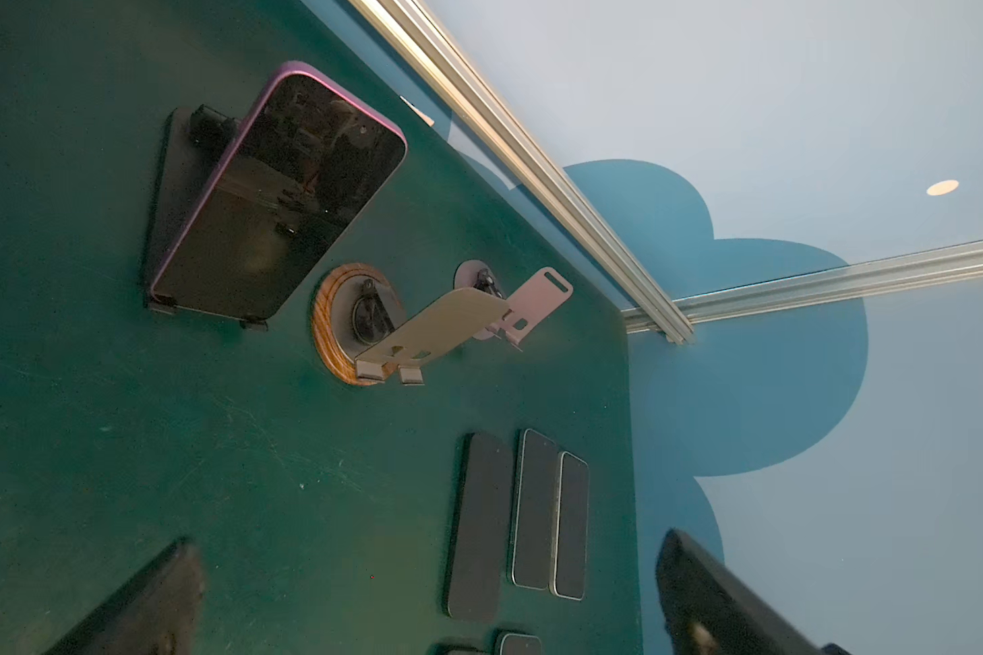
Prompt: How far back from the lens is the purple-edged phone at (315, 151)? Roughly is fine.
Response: 20 centimetres

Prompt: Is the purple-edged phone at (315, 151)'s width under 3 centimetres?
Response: nope

